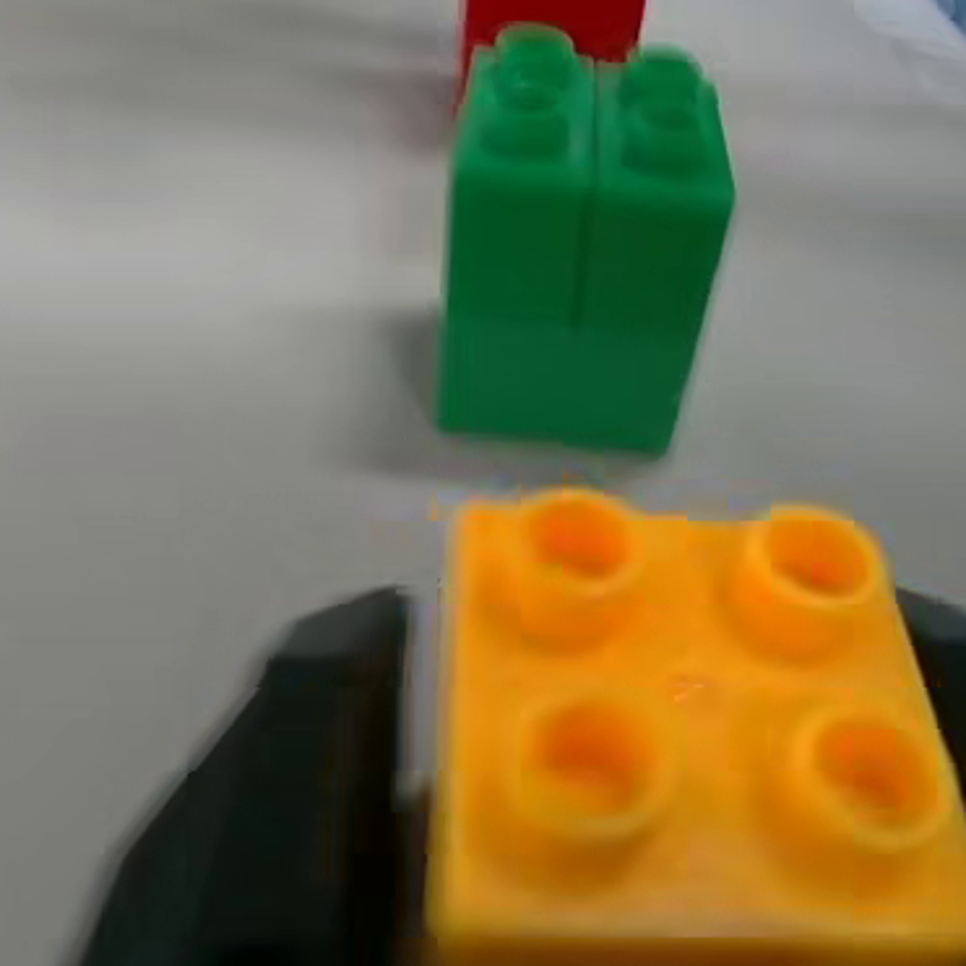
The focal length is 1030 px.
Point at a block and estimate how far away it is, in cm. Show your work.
Location: (709, 873)
Endpoints: (435, 800), (958, 808)
Size in the image = sqrt((958 - 435)^2 + (808 - 800)^2) = 523 px
Physical size ≈ 3.3 cm
Distance from the camera = focal length * physical size / size in the image = 1030 * 3.3 / 523 = 6.5 cm
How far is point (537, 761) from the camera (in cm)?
6.5
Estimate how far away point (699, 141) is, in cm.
11.4
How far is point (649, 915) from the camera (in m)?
0.061
